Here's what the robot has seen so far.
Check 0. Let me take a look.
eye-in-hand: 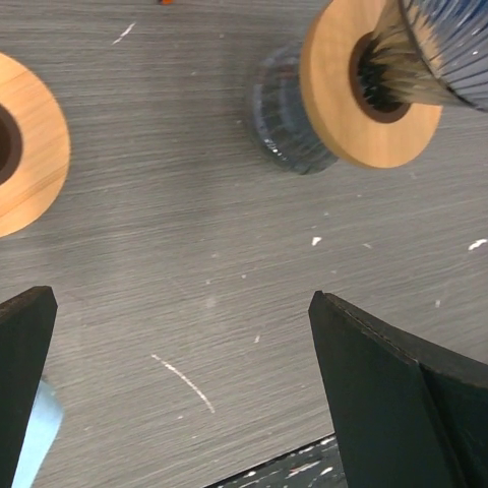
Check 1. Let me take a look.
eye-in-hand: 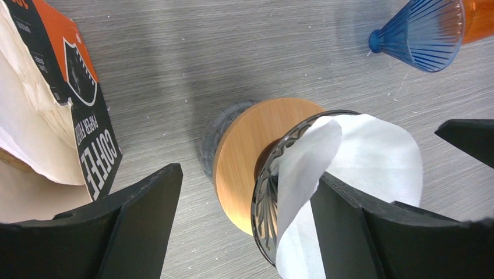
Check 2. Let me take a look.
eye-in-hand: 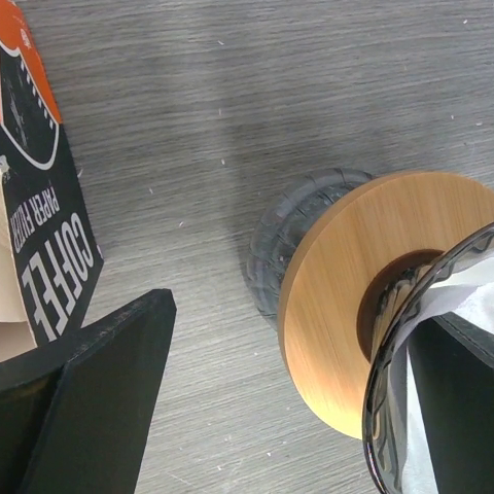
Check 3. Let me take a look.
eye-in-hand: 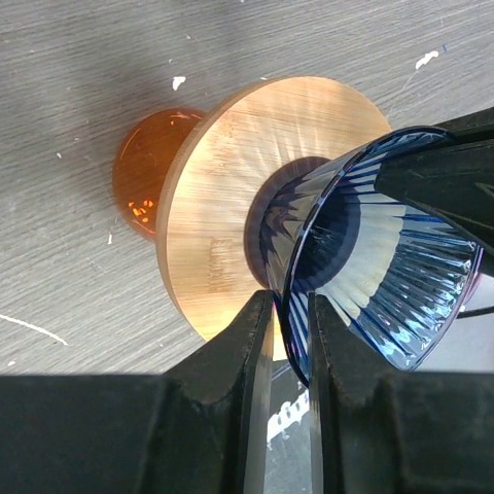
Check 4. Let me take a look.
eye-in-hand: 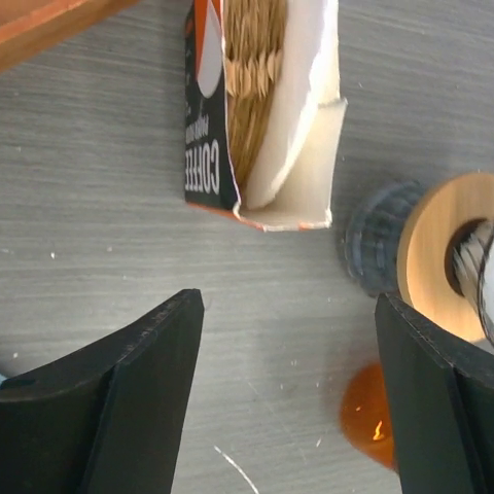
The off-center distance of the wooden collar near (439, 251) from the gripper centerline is 9.9cm to the right.
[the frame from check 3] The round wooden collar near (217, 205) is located 4.2cm from the end effector's fingertips.
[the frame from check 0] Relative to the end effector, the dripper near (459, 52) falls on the right.
